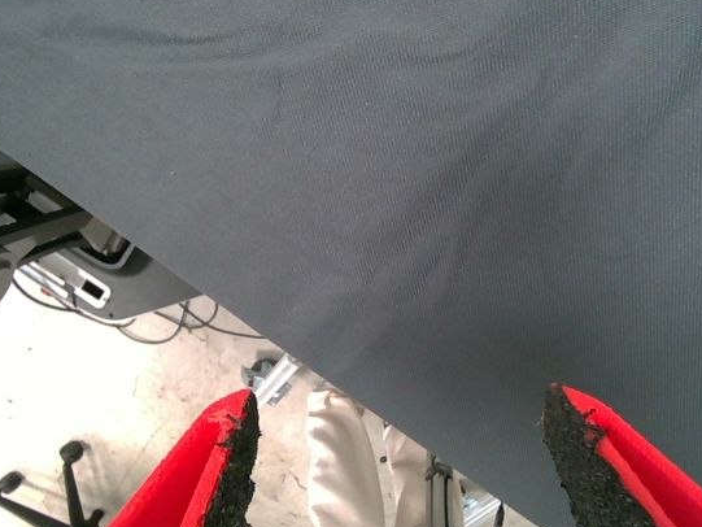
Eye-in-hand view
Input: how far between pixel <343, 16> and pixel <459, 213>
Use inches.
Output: Approximately 3.1 in
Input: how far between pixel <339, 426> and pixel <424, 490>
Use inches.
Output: Approximately 9.1 in
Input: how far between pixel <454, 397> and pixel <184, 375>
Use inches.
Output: Approximately 55.8 in
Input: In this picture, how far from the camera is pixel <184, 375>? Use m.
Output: Approximately 1.501 m
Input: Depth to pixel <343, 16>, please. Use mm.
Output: Approximately 163 mm
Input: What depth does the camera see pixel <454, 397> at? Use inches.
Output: Approximately 8.8 in
